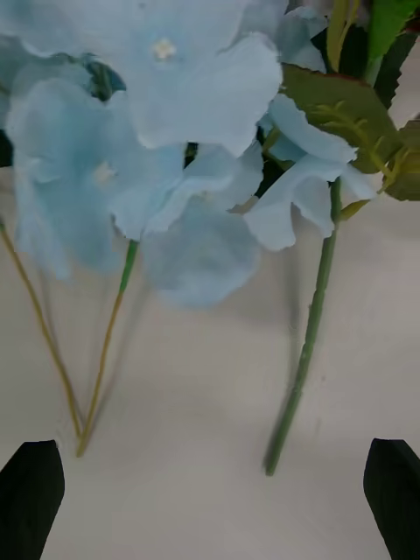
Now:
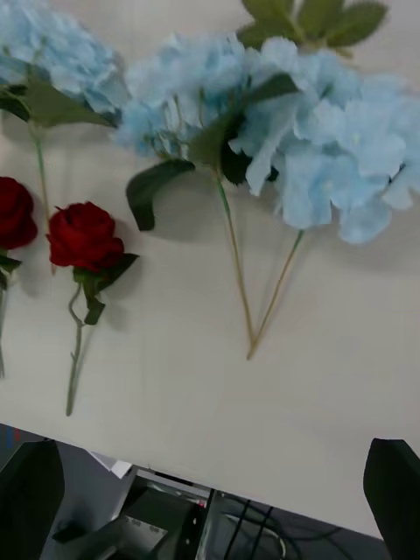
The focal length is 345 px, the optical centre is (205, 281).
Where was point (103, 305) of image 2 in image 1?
out of view
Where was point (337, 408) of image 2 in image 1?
[216, 525]
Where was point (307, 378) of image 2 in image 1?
[168, 485]
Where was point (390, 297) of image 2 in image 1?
[283, 365]
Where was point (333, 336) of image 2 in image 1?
[201, 424]
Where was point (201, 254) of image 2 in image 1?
out of view
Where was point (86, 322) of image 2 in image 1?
out of view
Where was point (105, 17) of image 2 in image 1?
out of view
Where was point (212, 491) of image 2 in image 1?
out of view
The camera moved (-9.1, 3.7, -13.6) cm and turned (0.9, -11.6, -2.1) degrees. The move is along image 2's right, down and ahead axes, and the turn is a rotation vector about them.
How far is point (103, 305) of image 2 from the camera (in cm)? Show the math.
Same point in image 1: out of view, so can't triangulate
Depth ≈ 39.5 cm
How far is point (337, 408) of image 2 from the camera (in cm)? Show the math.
Same point in image 1: (216, 525)
Lens distortion: small
With the camera's turn undone = (216, 525) rotated by (-0.9, 11.6, 2.1) degrees = (278, 541)
Shift in y = 541 - 408 = 133 px
Pixels from centre = 541 - 281 = 260 px
Depth = (focal length × move down - pixels from centre × move ahead) / shift = (345 × 3.7 - 260 × (-13.6)) / 133 = (1276.5 - (-3536)) / 133 = 4812.5 / 133 = 36.2 cm
